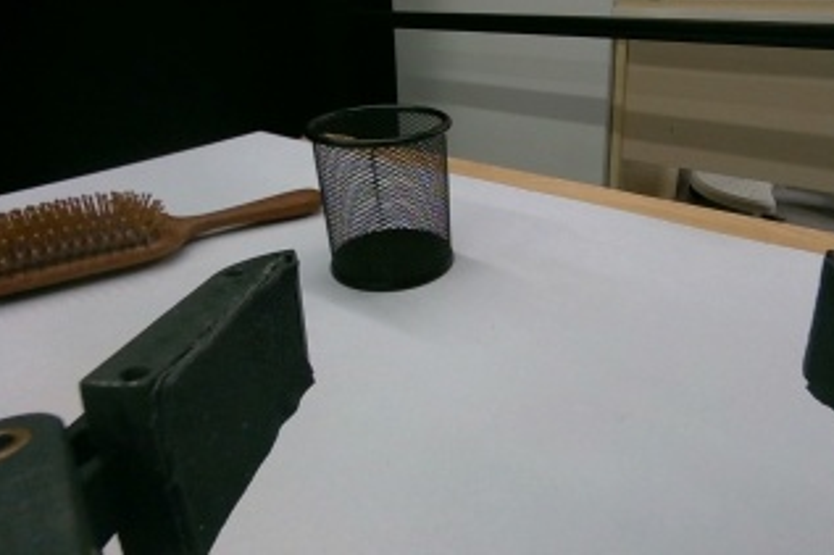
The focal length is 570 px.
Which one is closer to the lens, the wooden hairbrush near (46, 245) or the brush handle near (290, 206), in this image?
the wooden hairbrush
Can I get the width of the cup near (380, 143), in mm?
about 75 mm
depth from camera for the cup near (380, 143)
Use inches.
about 12.3 in
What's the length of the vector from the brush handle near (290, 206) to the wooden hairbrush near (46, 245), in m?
about 0.158 m
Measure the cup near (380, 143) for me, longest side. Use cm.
about 12.4 cm
